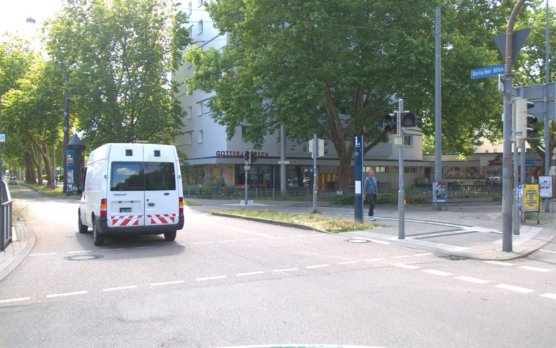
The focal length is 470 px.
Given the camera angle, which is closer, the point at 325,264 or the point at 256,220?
the point at 325,264

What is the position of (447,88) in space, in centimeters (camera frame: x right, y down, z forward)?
(872, -416, 2468)

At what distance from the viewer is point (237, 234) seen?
13437mm

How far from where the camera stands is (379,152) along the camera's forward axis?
53.0 meters

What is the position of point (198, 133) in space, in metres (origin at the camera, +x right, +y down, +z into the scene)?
(-9.00, -3.83, 49.98)

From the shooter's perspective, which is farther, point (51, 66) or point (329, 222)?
point (51, 66)

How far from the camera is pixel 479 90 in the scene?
77.5ft

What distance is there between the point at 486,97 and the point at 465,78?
6.06 ft

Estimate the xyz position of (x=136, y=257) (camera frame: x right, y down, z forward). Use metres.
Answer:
(-3.02, 1.71, 9.68)

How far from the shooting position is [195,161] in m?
45.4

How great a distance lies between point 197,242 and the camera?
38.8 feet

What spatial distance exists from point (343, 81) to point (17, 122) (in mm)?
36432

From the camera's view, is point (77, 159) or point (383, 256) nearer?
point (383, 256)

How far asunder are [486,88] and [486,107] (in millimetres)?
1045

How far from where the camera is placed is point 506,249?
10152 millimetres

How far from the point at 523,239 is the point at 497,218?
14.9 feet

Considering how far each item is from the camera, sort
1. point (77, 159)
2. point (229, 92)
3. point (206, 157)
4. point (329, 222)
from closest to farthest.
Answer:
point (329, 222) < point (229, 92) < point (77, 159) < point (206, 157)

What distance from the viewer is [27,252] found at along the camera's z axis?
10287 millimetres

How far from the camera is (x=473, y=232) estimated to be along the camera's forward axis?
43.6 feet

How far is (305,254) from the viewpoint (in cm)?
1001

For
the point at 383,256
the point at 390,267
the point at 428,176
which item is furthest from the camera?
the point at 428,176

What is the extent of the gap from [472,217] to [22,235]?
14.4 meters

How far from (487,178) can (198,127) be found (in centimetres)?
3378
